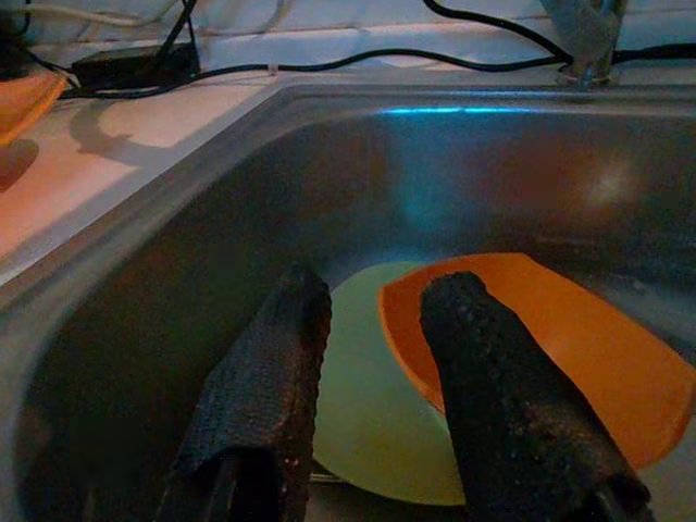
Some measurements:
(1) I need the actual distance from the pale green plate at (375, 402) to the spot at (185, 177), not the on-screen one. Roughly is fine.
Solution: approx. 201 mm
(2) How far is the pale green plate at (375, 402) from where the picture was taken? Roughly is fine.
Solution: approx. 306 mm
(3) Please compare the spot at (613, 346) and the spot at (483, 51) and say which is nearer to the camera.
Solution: the spot at (613, 346)
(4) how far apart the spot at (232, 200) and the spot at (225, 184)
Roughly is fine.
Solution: approx. 12 mm
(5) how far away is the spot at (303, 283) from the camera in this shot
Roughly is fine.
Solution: approx. 91 mm
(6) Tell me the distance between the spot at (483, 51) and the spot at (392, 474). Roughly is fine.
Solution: approx. 342 mm
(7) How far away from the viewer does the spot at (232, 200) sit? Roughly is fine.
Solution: approx. 300 mm
